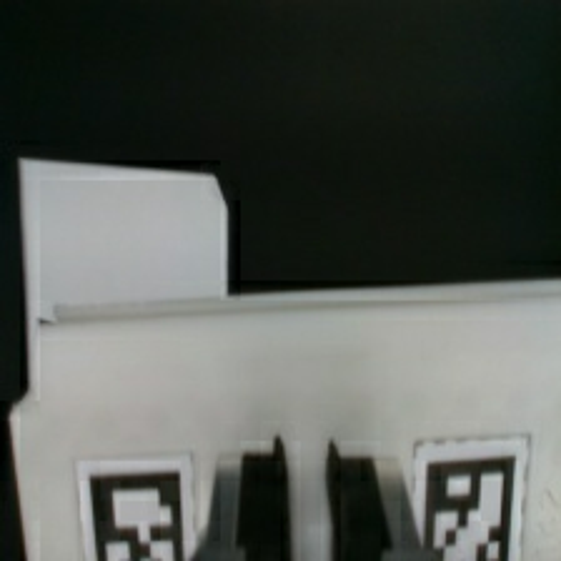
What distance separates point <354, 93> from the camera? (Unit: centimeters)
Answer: roughly 16.1 centimeters
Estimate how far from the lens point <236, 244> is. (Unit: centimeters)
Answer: roughly 18.3 centimeters
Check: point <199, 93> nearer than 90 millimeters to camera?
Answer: no
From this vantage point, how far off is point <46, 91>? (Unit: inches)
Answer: roughly 8.4 inches
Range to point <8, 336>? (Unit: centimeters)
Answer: roughly 23.4 centimeters
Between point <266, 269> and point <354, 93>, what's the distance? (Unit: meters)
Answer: roughly 0.057 meters
